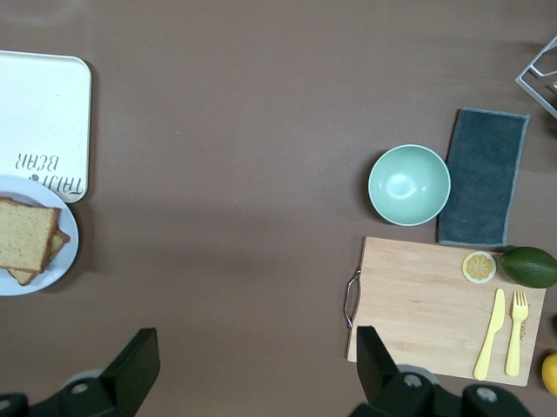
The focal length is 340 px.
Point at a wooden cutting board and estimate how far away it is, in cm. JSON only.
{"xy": [428, 313], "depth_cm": 60.6}
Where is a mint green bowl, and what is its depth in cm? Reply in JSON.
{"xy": [409, 186], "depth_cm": 59.1}
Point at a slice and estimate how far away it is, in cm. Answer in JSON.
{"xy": [479, 265], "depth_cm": 59.3}
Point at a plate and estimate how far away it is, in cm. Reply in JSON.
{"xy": [26, 191], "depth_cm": 63.4}
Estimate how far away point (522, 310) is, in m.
0.594
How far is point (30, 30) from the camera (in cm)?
60.8
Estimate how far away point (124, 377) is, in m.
0.116
